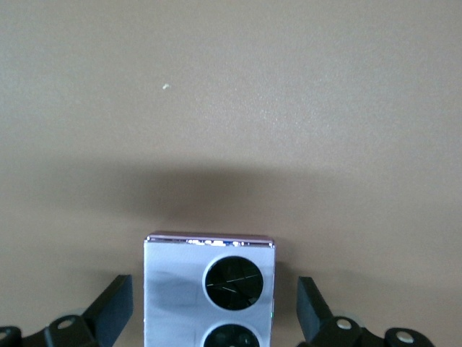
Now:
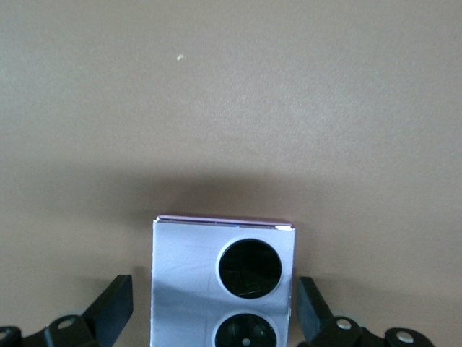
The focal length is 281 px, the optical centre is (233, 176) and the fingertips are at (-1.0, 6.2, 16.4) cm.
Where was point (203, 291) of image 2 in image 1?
[192, 304]
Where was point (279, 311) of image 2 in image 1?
[261, 321]
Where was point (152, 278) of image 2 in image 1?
[144, 292]
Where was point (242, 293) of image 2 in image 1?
[228, 305]
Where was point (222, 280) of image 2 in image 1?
[209, 294]
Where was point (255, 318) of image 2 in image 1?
[239, 328]
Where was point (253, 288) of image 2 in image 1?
[238, 300]
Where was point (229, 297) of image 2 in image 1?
[216, 309]
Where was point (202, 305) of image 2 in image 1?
[191, 316]
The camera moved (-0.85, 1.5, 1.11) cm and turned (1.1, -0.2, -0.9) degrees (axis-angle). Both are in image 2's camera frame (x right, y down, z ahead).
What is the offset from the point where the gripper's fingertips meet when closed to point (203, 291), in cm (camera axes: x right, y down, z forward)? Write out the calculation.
In image 1: (192, 304)
Lens distortion: small
With the camera's turn undone = (192, 304) rotated by (-1.1, 0.2, 0.9) degrees = (191, 310)
Disparity in y = 310 - 291 = 19 px
Pixels from centre = 310 - 176 = 134 px
Depth = (focal length * move down - pixels from centre * move ahead) / disparity = (281 * 1.5 - 134 * 1.11) / 19 = (421.5 - 148.74) / 19 = 272.76 / 19 = 14.4 cm
Right of the camera = (x - centre x) * depth / focal length = (203 - 233) * 14.4 / 281 = -1.5 cm
Down from the camera = (y - centre y) * depth / focal length = (291 - 176) * 14.4 / 281 = 5.9 cm
From the fingertips = (right, down, depth) - fingertips = (-1.5, 5.9, 14.4) - (-1.0, 6.2, 16.4) = (-0.5, -0.3, -2.0) cm
Between the fingers? yes
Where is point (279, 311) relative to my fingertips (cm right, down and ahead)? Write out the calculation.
In image 1: (261, 321)
Lens distortion: small
With the camera's turn undone = (261, 321) rotated by (-1.1, 0.2, 0.9) degrees = (260, 328)
Disparity in x = 260 - 279 = -19 px
Pixels from centre = 260 - 233 = 27 px
Depth = (focal length * move right - pixels from centre * move ahead) / disparity = (281 * (-0.85) - 27 * 1.11) / (-19) = (-238.85 - 29.97) / (-19) = -268.82 / (-19) = 14.1 cm
Right of the camera = (x - centre x) * depth / focal length = (279 - 233) * 14.1 / 281 = 2.3 cm
Down from the camera = (y - centre y) * depth / focal length = (311 - 176) * 14.1 / 281 = 6.8 cm
From the fingertips = (right, down, depth) - fingertips = (2.3, 6.8, 14.1) - (-1.0, 6.2, 16.4) = (3.3, 0.6, -2.3) cm
Between the fingers? maybe
